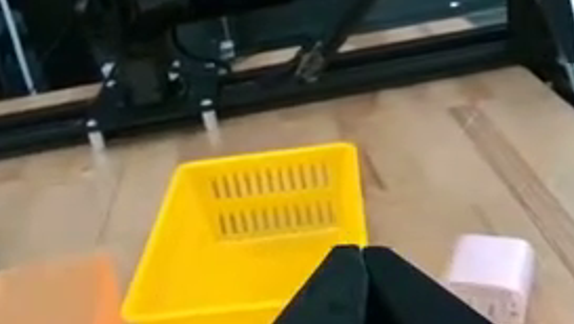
### Estimate the distance from the camera to the spot at pixel (99, 30). In mm, please.
614 mm

### Please tell me the depth of the spot at pixel (354, 192) as seen from the camera. In mm, please.
377 mm

### Which of the spot at pixel (549, 251) and the spot at pixel (530, 70) is at the greater distance from the camera?
The spot at pixel (530, 70)

